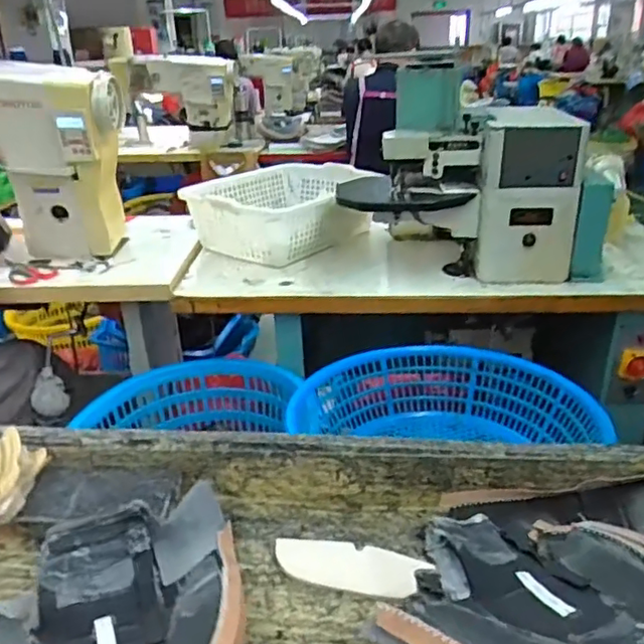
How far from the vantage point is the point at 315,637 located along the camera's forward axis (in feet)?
1.803

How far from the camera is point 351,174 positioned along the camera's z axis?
5.445ft

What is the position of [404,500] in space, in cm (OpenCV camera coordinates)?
(9.2, 20.0, 68.9)

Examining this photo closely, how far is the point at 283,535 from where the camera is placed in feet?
2.139

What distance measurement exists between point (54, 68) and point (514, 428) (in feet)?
3.808

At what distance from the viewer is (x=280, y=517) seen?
682 millimetres

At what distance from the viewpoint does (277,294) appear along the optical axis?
1.343 meters

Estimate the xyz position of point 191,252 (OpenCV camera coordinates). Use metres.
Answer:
(-0.317, -0.170, 1.501)

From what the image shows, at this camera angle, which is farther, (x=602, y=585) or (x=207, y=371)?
(x=207, y=371)

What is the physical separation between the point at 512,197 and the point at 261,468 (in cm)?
83.0

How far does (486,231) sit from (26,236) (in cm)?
103.7

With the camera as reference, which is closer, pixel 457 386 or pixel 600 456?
pixel 600 456

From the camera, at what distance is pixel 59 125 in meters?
1.263

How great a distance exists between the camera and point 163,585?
0.572 meters

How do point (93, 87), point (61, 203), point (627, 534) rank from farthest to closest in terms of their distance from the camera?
point (61, 203) > point (93, 87) > point (627, 534)

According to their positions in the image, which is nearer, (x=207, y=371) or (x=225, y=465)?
(x=225, y=465)

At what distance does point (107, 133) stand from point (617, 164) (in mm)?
1146

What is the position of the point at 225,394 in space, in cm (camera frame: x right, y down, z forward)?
(-22.2, 16.8, 142.3)

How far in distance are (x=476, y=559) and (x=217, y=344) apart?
4.780 ft

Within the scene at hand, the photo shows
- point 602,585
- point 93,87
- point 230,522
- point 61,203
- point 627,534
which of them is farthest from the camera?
point 61,203

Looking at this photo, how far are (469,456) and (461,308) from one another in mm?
661

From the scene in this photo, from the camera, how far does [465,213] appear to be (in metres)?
1.351

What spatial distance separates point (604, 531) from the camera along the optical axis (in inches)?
20.93
